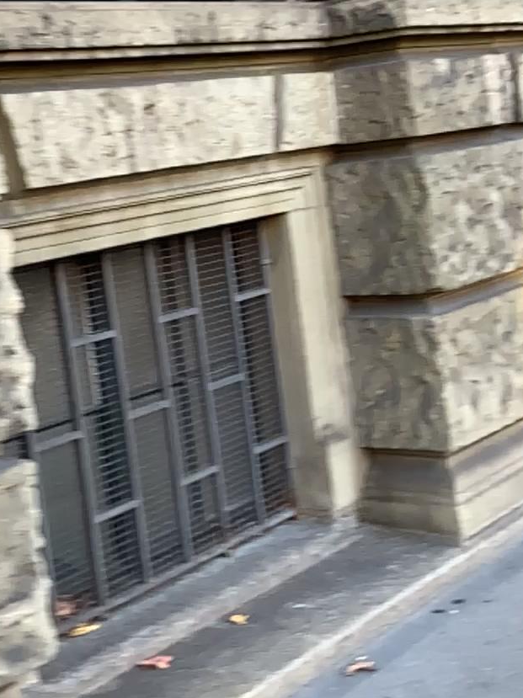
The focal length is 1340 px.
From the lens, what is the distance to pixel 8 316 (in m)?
2.91

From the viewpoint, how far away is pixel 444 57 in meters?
4.38

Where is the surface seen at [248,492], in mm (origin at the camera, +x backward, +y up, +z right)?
(-4354, -457, -41)

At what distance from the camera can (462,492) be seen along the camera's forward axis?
447 cm

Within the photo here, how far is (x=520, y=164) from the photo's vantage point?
4639 millimetres

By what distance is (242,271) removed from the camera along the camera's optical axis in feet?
13.9

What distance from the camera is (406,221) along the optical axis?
14.1ft

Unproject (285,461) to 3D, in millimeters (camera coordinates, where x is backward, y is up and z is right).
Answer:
(-4432, -364, 82)

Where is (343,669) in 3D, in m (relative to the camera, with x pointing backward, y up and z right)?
(-3.64, -0.84, 0.22)

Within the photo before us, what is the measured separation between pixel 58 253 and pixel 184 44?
2.35 feet

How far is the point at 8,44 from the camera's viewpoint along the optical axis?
10.0 feet

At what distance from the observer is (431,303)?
14.4ft

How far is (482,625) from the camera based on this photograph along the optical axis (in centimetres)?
385
